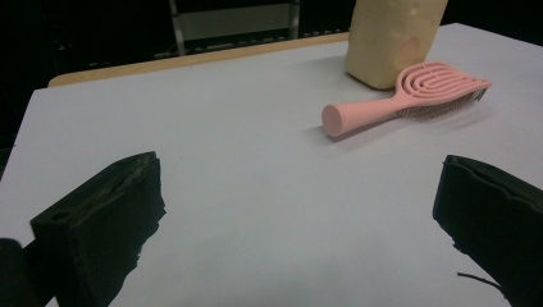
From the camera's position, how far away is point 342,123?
0.834 ft

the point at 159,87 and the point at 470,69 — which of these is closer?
the point at 159,87

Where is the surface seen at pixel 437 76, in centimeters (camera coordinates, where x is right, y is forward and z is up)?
(19.5, 32.6, 9.2)

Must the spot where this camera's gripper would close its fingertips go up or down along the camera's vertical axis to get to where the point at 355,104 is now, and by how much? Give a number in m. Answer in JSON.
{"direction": "up", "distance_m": 0.055}

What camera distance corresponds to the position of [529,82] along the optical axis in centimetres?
38.8

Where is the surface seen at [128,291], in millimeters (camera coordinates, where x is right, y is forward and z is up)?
(-84, 163, -81)

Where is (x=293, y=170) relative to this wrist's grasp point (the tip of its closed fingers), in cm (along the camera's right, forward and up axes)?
(1.0, 13.1, -0.7)

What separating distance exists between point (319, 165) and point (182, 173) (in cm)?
12.0

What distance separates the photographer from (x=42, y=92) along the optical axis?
0.349 meters

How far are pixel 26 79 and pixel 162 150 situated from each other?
1356mm

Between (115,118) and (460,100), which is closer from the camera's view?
(115,118)

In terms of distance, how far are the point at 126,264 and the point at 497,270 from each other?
0.314 feet

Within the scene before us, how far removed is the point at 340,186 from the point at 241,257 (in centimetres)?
10.0

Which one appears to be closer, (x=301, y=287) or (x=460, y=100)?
(x=301, y=287)

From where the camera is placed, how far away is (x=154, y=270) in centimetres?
17.3

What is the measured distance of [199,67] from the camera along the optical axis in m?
0.417

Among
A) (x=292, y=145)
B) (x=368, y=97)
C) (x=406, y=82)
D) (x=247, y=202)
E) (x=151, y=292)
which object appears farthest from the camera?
(x=368, y=97)

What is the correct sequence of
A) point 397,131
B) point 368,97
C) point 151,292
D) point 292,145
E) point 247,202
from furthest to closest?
point 368,97, point 397,131, point 292,145, point 247,202, point 151,292

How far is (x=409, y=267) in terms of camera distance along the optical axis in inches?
6.94

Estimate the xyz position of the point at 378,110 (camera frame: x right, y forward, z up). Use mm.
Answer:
(108, 280, 44)

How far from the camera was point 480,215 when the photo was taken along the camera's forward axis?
0.245ft

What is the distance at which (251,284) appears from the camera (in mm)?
167

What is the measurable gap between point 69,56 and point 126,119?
150.5 cm

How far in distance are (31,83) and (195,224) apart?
1438 mm

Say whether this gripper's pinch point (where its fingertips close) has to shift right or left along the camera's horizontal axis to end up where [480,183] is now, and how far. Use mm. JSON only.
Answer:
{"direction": "right", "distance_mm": 46}

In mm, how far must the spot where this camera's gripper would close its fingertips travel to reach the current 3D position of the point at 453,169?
55

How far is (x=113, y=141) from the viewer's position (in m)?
0.273
